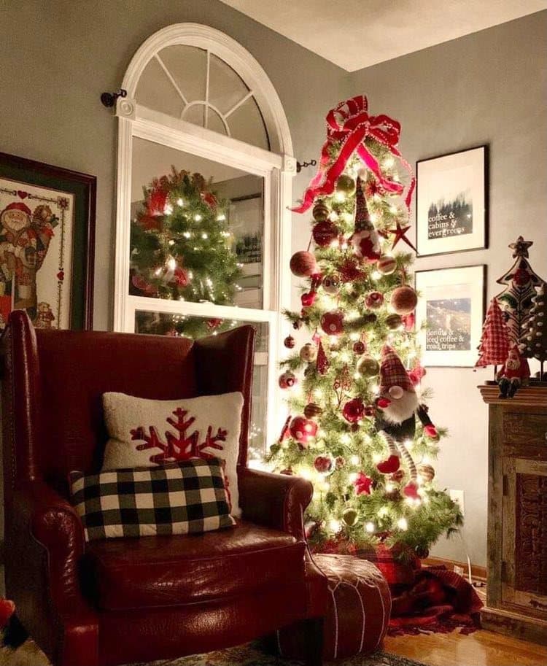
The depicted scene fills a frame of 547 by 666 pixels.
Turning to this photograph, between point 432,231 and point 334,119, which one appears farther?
point 432,231

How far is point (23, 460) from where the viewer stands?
7.26 ft

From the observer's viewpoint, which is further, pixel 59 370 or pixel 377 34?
pixel 377 34

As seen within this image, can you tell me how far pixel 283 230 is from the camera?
4.05m

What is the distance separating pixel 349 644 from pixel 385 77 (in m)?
3.23

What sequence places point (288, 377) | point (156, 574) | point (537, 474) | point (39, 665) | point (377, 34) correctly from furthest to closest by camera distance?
point (377, 34)
point (288, 377)
point (537, 474)
point (39, 665)
point (156, 574)

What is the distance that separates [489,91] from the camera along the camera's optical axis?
12.3 ft

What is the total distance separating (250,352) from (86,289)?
33.6 inches

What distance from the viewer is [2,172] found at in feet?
9.18

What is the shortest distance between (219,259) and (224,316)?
1.00 feet

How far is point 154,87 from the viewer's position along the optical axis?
3.46 meters

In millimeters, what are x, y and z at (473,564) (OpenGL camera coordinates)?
(1053, -1220, -3678)

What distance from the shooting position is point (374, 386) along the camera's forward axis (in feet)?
10.5

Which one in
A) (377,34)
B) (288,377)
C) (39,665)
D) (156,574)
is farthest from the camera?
(377,34)

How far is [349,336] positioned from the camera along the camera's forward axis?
10.6 feet

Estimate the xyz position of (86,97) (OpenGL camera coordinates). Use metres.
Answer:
(-0.83, 1.04, -3.10)

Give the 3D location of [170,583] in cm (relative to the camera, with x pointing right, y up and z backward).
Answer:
(-28, -68, -189)

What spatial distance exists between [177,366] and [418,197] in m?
1.98

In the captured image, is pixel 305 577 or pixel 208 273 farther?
pixel 208 273

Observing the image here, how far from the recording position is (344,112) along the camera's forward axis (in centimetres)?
338

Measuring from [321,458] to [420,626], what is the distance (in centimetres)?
78

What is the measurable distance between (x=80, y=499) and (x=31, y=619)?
35 centimetres

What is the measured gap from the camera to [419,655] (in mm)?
2543
